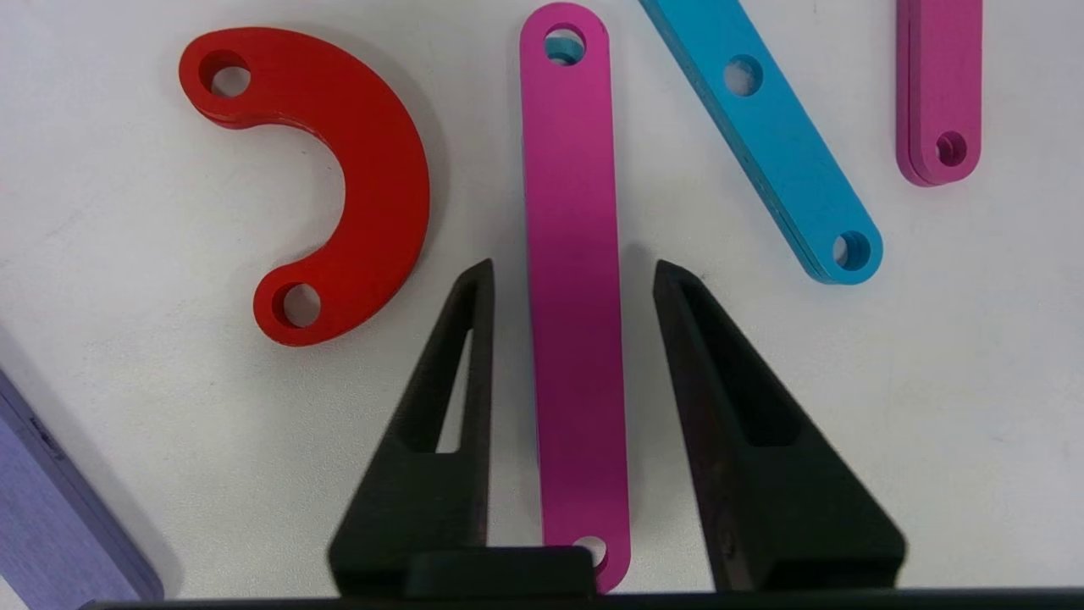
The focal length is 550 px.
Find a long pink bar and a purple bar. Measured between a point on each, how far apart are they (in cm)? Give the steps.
Long pink bar: at (573, 279), depth: about 12.1 cm
Purple bar: at (58, 507), depth: about 11.1 cm
Difference across the image: about 11.6 cm
Depth difference = 12.1 - 11.1 = 1.0 cm
Distance = sqrt(difference across the image^2 + depth difference^2) = sqrt(11.6^2 + 1.0^2) = 11.6 cm
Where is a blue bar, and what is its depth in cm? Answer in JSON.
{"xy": [766, 135], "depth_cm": 13.0}
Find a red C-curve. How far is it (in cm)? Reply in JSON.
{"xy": [356, 187], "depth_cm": 11.8}
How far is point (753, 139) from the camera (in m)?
0.130
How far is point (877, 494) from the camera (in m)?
0.142
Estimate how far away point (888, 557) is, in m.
0.062
